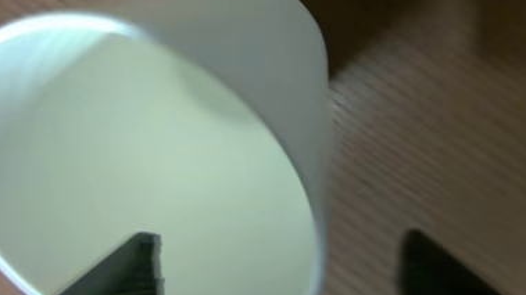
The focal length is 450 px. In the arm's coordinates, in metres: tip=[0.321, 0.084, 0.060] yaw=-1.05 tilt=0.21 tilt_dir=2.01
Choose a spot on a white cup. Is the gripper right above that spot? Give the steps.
White cup: at (176, 92)
Where the gripper would land: (309, 107)
Gap right in the image: about -0.043 m
Gap up in the image: about 0.008 m
Image right, in the arm's axes = (cos(yaw), sin(yaw)) = (cos(-1.05), sin(-1.05)) = (0.498, -0.867)
Image up, in the arm's axes = (-sin(yaw), cos(yaw)) = (0.867, 0.498)
Move = gap right * image right + gap up * image up = -0.043 * (0.498, -0.867) + 0.008 * (0.867, 0.498) = (-0.014, 0.041) m
Target = tip + move = (0.321, 0.084) + (-0.014, 0.041) = (0.307, 0.125) m
Distance to move = sqrt((-0.014)^2 + 0.041^2) = 0.043 m
Lined up (within 0.02 m)? 0.043 >= 0.02, so no
